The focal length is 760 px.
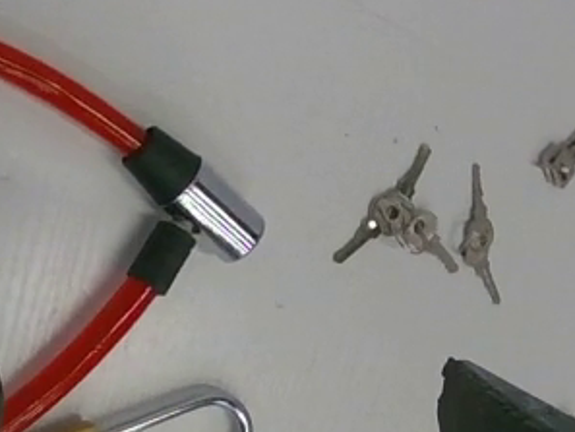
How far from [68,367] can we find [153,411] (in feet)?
0.160

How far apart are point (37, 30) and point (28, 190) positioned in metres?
0.058

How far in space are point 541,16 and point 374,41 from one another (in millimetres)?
116

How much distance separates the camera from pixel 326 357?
1.174 ft

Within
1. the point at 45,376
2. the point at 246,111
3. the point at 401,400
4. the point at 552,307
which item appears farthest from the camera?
the point at 552,307

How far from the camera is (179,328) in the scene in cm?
31.2

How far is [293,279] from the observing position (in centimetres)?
34.4

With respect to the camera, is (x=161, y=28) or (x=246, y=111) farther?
(x=246, y=111)

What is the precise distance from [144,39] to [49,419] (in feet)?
0.497

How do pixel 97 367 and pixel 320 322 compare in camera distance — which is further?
pixel 320 322

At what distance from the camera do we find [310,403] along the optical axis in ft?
1.163

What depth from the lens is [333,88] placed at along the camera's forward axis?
0.349 meters

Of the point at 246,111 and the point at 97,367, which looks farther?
the point at 246,111

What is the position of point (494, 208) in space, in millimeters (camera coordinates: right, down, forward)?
(108, -3, 414)

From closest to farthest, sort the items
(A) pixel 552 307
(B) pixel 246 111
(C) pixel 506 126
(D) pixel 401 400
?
1. (B) pixel 246 111
2. (D) pixel 401 400
3. (C) pixel 506 126
4. (A) pixel 552 307

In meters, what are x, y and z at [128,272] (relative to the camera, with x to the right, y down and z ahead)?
(-0.061, 0.022, 0.286)

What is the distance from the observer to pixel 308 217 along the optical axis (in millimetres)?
347

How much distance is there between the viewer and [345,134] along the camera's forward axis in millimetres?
355

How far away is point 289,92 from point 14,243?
0.443 ft

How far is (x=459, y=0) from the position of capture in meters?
0.389

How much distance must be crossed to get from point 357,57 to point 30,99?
0.153 m

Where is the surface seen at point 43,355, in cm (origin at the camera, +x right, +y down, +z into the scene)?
(-9.3, 5.3, 28.0)

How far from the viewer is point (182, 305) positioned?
31.3cm
